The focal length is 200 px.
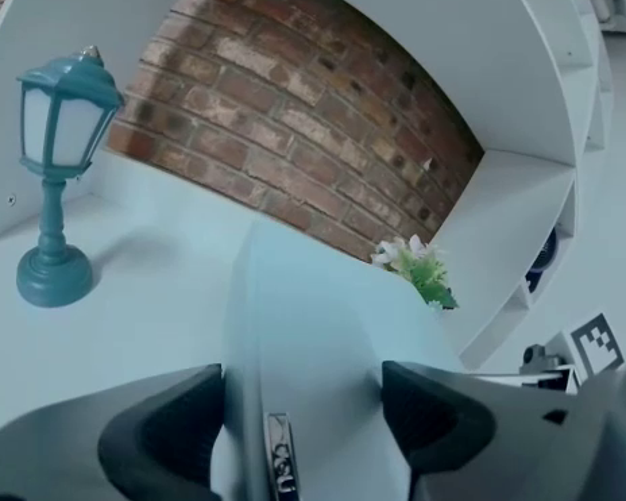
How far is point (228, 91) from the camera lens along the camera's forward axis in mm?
315

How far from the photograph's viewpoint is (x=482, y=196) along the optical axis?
39.3 centimetres

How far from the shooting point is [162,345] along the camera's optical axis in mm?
154

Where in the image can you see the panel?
[321, 349]

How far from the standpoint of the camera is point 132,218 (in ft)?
0.848

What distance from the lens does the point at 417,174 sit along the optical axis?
496 millimetres

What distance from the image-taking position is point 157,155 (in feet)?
1.067

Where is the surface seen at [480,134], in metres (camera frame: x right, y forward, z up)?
(0.407, 0.382, 0.286)

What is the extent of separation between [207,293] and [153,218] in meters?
0.173

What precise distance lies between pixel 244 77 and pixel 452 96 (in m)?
0.427

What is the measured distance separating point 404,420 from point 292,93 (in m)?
0.477

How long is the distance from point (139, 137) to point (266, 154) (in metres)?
0.260

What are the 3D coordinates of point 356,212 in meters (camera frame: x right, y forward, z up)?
(0.109, 0.500, 0.095)

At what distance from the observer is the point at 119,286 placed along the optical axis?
168 millimetres

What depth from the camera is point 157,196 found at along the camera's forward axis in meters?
0.283

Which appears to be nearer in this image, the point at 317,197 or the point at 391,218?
the point at 317,197

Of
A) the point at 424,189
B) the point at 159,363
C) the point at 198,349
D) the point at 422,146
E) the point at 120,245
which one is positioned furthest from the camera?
the point at 424,189

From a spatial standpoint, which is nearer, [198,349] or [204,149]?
[198,349]
